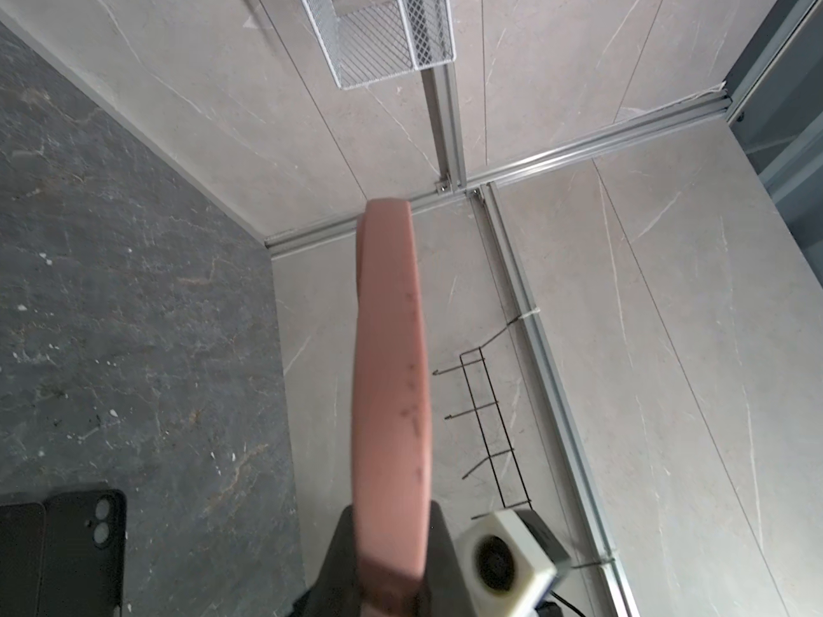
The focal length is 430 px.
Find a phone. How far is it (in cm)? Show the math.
Position in the image: (84, 516)
Edge pixels: (40, 586), (122, 593)
Size in the image = √((122 - 40)² + (593 - 586)²) = 82 px
Actual size ≈ 6.7 cm
Depth = focal length · actual size / size in the image = 430 · 6.7 / 82 = 35.1 cm
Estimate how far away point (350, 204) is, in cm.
87.5
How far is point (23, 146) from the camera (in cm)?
39.2
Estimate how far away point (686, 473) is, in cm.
65.9
